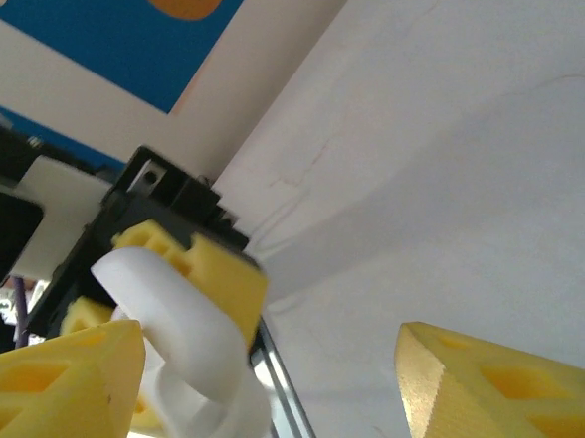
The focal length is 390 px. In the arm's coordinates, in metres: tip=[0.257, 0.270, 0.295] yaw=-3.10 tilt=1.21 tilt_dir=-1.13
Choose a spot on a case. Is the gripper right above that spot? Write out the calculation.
Case: at (179, 331)
Spot straight below the gripper: (572, 413)
Error right in the picture ≈ -0.013 m
Error up in the picture ≈ 0.002 m
Picture right, in the arm's axes = (cos(yaw), sin(yaw)) = (cos(-3.10), sin(-3.10)) = (-0.999, -0.042)
Picture up, in the arm's axes = (-sin(yaw), cos(yaw)) = (0.042, -0.999)
Move = error right × picture right + error up × picture up = -0.013 × (-0.999, -0.042) + 0.002 × (0.042, -0.999) = (0.013, -0.001) m
Target = tip + move = (0.257, 0.270) + (0.013, -0.001) = (0.270, 0.269) m
Distance to move = √(0.013² + (-0.001)²) = 0.013 m
Lined up (within 0.02 m)? 0.013 < 0.02, so yes
